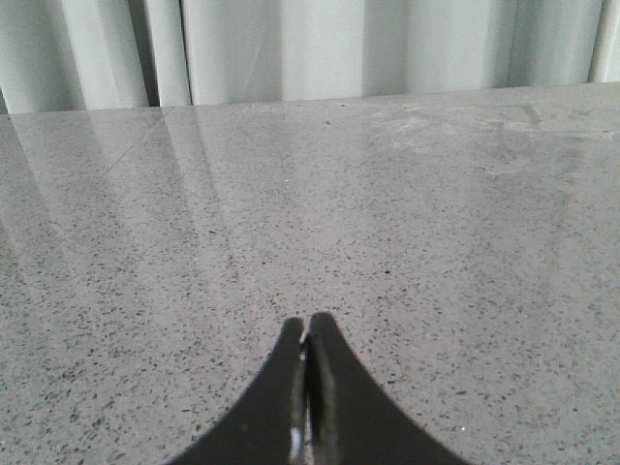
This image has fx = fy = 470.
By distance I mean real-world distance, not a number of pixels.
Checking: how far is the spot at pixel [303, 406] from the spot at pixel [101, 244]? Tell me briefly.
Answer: They're about 30 cm apart.
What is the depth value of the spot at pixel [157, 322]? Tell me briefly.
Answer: I'd estimate 26 cm.
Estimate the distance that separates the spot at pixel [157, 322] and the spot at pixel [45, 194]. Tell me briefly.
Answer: It's about 25 cm.
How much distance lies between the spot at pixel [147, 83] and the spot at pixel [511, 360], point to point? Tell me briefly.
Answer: Best guess: 62 cm.
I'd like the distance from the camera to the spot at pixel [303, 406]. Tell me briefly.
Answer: It's 8 cm away.
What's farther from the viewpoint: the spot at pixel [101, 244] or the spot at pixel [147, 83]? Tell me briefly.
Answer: Farther: the spot at pixel [147, 83]
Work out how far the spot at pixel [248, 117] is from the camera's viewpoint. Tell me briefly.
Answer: It's 62 cm away.
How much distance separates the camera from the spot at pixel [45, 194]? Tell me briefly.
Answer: Approximately 44 cm.
